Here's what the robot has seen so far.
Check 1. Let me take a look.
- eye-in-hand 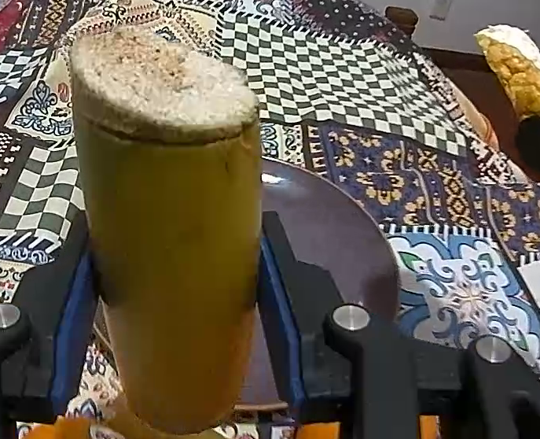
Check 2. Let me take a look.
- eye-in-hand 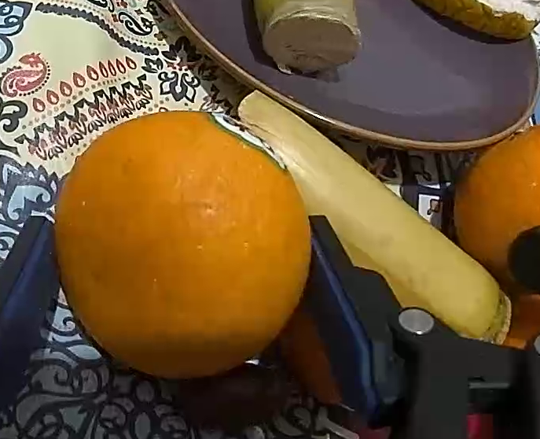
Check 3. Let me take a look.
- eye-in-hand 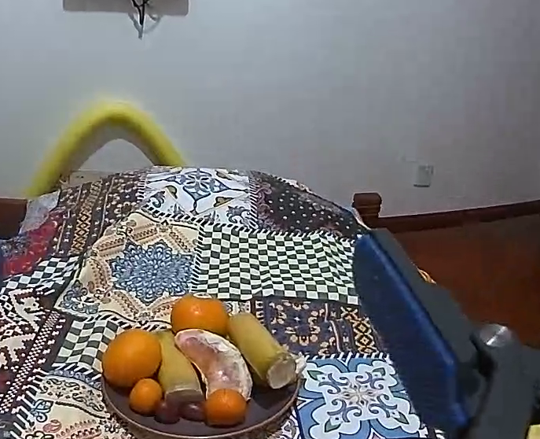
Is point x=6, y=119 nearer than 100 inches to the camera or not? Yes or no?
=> Yes.
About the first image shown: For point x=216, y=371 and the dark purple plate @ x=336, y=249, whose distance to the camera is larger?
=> dark purple plate @ x=336, y=249
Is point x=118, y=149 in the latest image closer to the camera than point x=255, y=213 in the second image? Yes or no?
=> No.
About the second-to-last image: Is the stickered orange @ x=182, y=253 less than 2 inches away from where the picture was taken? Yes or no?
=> No.
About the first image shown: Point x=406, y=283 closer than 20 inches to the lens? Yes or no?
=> Yes.
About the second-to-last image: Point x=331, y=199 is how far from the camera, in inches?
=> 5.2
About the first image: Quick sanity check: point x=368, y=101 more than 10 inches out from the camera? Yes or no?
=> Yes.
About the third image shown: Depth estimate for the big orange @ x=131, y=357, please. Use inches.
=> 17.3
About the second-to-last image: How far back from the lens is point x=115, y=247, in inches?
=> 3.6
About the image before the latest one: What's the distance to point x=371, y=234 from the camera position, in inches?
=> 5.2
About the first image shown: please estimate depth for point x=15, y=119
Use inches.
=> 13.4
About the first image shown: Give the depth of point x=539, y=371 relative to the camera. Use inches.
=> 11.7
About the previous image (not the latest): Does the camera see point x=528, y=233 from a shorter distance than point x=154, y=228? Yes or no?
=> No.
